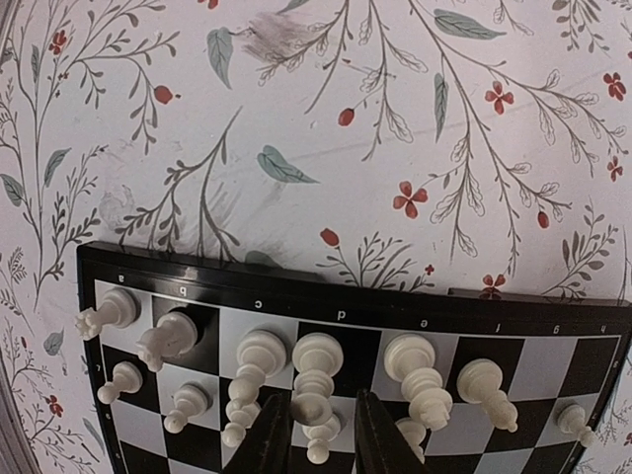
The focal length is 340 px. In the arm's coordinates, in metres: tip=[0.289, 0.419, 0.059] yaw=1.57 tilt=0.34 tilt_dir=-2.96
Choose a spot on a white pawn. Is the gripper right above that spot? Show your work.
White pawn: pixel (125, 374)
Going straight down, the gripper lands at: (322, 406)
Error right in the image ≈ -0.090 m
Error up in the image ≈ -0.012 m (as if seen from straight overhead; perspective puts the point's pixel above the landing spot)
Image right, in the arm's axes = (cos(yaw), sin(yaw)) = (cos(1.57), sin(1.57)) = (0.001, 1.000)
Image up, in the arm's axes = (-sin(yaw), cos(yaw)) = (-1.000, 0.001)
Move = error right × image right + error up × image up = -0.090 × (0.001, 1.000) + (-0.012) × (-1.000, 0.001) = (0.012, -0.090) m
New position = tip + move = (0.289, 0.419) + (0.012, -0.090) = (0.301, 0.329) m
Distance to move = √(0.012² + (-0.090)²) = 0.091 m
Lined up (within 0.02 m)? 0.091 ≥ 0.02, so no
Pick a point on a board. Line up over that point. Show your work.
Board: pixel (558, 353)
Going straight down, the gripper lands at: (322, 406)
Error right in the image ≈ 0.104 m
Error up in the image ≈ -0.005 m (as if seen from straight overhead; perspective puts the point's pixel above the landing spot)
Image right, in the arm's axes = (cos(yaw), sin(yaw)) = (cos(1.57), sin(1.57)) = (0.001, 1.000)
Image up, in the arm's axes = (-sin(yaw), cos(yaw)) = (-1.000, 0.001)
Move = error right × image right + error up × image up = 0.104 × (0.001, 1.000) + (-0.005) × (-1.000, 0.001) = (0.005, 0.104) m
New position = tip + move = (0.289, 0.419) + (0.005, 0.104) = (0.294, 0.523) m
Distance to move = √(0.005² + 0.104²) = 0.104 m
Already lined up (within 0.02 m)? 0.104 ≥ 0.02, so no
